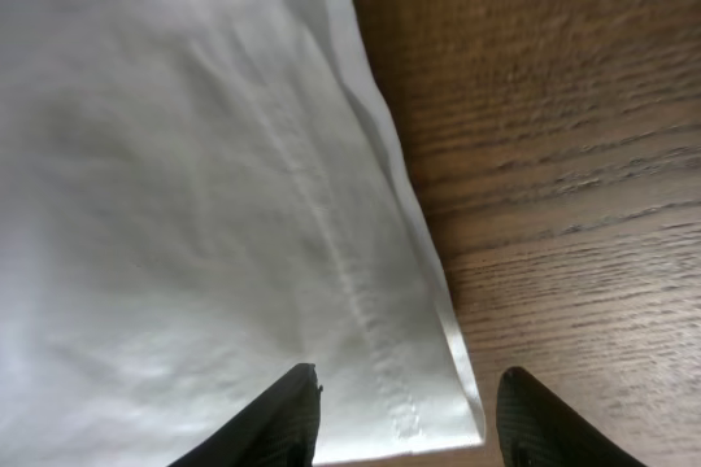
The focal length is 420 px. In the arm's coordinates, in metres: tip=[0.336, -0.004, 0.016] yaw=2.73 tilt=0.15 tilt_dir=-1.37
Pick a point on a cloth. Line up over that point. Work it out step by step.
Cloth: at (217, 257)
Going straight down, the gripper lands at: (415, 328)
Offset right in the picture ≈ -0.057 m
Offset up in the picture ≈ 0.018 m
Picture right, in the arm's axes = (cos(yaw), sin(yaw)) = (cos(2.73), sin(2.73)) = (-0.916, 0.400)
Picture up, in the arm's axes = (-sin(yaw), cos(yaw)) = (-0.400, -0.916)
Move = offset right × picture right + offset up × picture up = -0.057 × (-0.916, 0.400) + 0.018 × (-0.400, -0.916) = (0.045, -0.039) m
Goal = tip + move = (0.336, -0.004) + (0.045, -0.039) = (0.381, -0.043) m
Length of the move = √(0.045² + (-0.039)²) = 0.060 m
Already lined up (within 0.02 m)? 0.060 ≥ 0.02, so no
